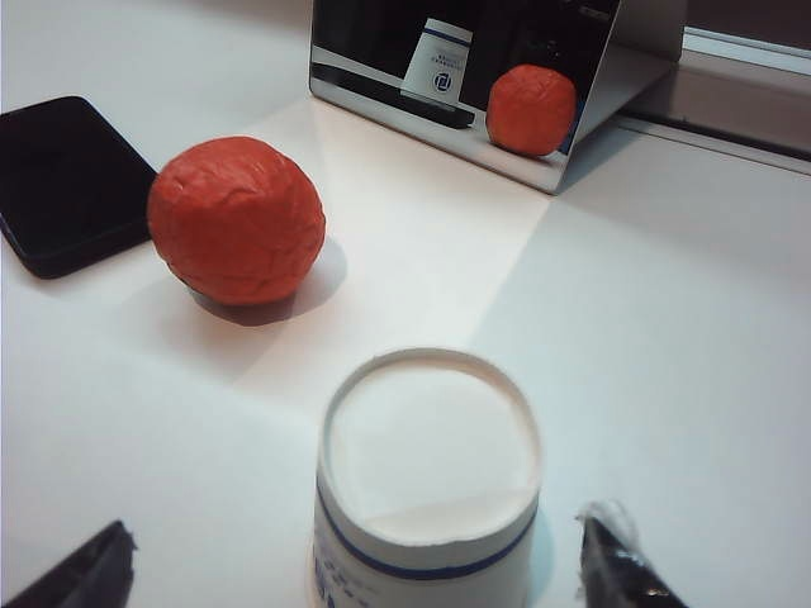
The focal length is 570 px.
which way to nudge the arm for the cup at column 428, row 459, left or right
Right.
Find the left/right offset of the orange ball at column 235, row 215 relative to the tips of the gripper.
Left 6.4 cm.
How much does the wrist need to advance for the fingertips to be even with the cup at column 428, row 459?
3.1 cm.
